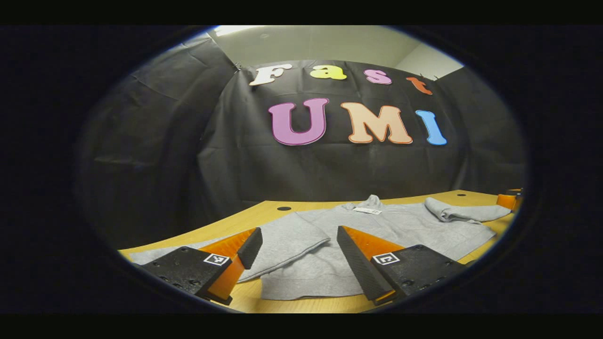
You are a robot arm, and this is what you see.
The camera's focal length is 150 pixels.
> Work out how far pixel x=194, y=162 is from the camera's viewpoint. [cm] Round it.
Somewhere near 68 cm.
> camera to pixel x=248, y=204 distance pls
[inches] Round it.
Its depth is about 30 in.
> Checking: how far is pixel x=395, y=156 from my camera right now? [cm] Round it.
Roughly 65 cm from the viewpoint.
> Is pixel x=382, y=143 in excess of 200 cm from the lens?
no
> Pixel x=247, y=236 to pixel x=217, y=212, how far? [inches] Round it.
Approximately 30 in.
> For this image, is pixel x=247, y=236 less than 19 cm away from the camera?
yes
